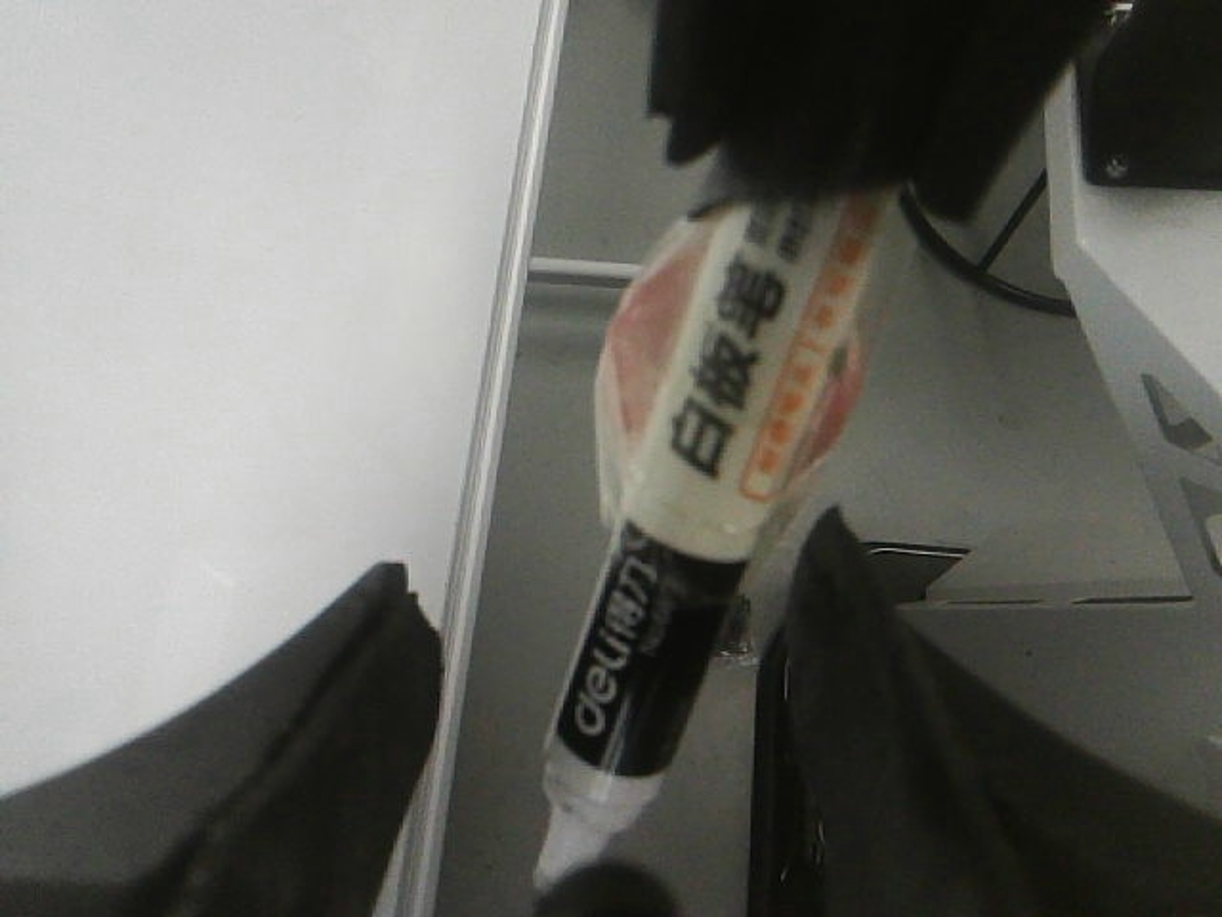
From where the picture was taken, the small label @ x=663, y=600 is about 10.1cm away.
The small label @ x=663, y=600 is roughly 1.4cm across.
